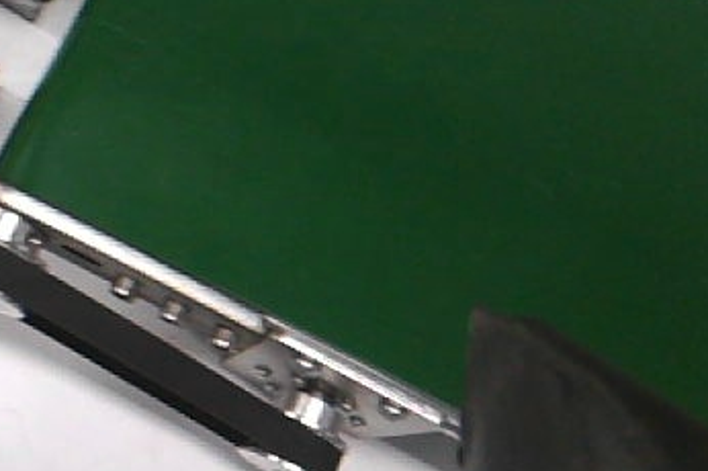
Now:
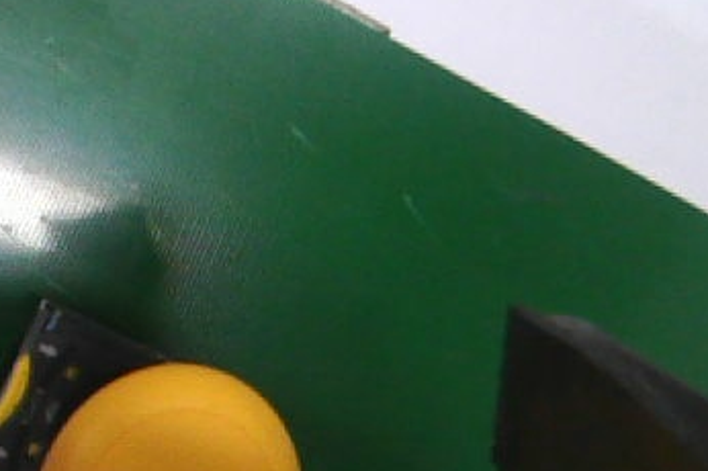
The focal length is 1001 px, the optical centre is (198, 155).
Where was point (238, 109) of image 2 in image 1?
out of view
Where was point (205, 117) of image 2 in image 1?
out of view
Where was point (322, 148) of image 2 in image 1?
out of view
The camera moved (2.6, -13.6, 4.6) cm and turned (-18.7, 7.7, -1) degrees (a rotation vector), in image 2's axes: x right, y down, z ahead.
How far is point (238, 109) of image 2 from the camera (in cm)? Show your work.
Match in image 1: out of view, so can't triangulate
Estimated depth ≈ 21.7 cm
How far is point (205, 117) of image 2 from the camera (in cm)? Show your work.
Match in image 1: out of view, so can't triangulate
Estimated depth ≈ 21.5 cm
